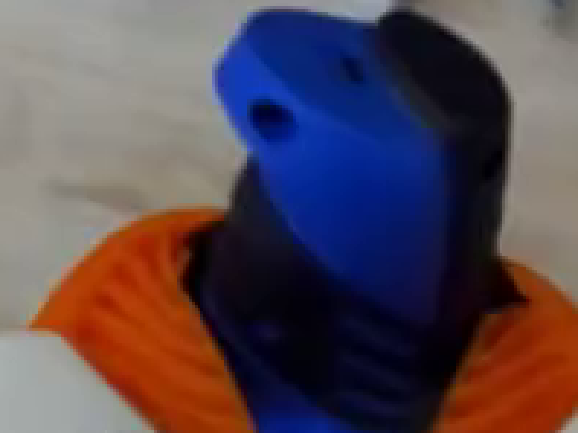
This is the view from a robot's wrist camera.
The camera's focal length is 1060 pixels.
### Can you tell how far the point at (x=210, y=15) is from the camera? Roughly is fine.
About 0.51 m

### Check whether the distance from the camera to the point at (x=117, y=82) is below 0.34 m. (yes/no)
No

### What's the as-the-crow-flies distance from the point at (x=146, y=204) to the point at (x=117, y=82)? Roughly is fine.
About 0.06 m

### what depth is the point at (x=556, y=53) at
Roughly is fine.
About 0.49 m

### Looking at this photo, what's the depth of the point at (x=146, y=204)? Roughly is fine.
About 0.48 m

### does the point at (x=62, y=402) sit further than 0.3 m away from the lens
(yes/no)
No

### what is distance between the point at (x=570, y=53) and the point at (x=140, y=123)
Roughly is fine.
About 0.20 m

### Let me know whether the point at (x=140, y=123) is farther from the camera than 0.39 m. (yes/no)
Yes

